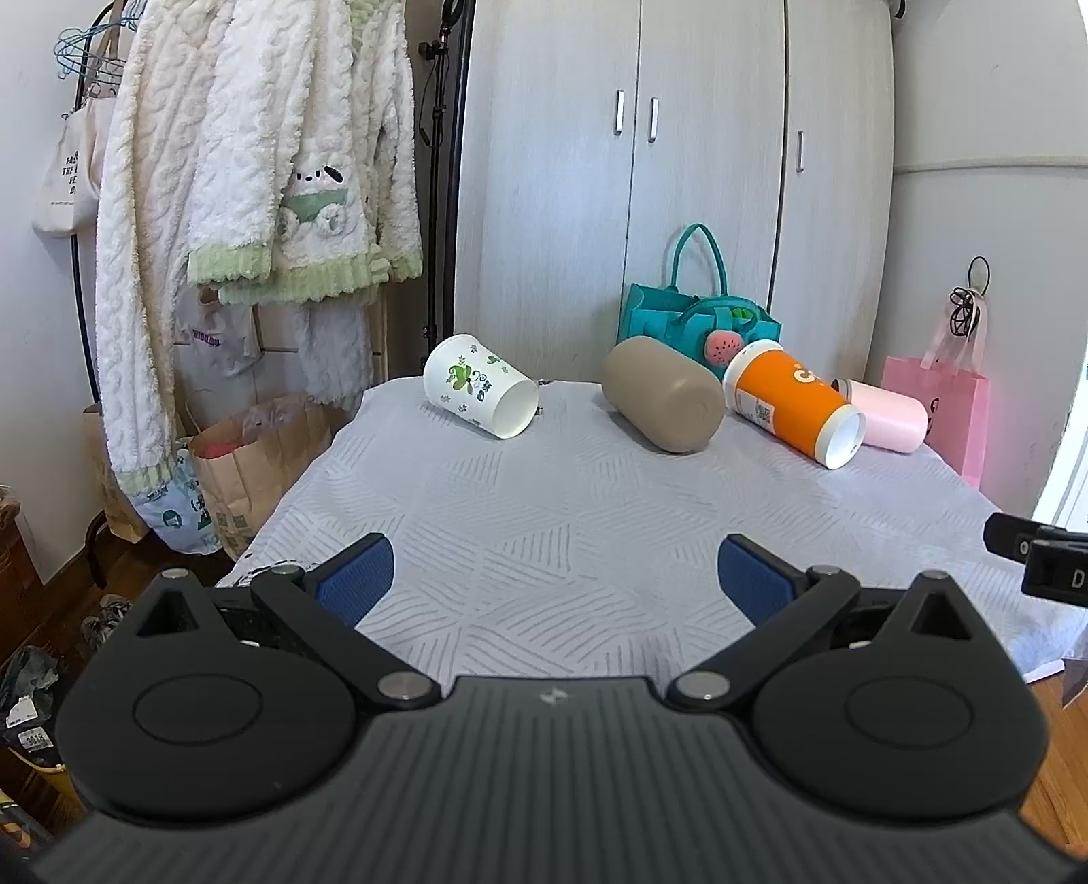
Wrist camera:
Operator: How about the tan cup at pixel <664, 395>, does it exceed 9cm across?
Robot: No.
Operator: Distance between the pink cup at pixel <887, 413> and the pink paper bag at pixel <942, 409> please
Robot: 56cm.
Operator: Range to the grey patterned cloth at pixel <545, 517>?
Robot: 30cm.
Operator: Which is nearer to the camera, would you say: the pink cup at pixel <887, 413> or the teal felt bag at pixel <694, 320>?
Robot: The pink cup.
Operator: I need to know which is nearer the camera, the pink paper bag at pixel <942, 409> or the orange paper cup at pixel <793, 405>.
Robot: The orange paper cup.
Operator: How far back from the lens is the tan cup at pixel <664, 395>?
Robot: 37cm.
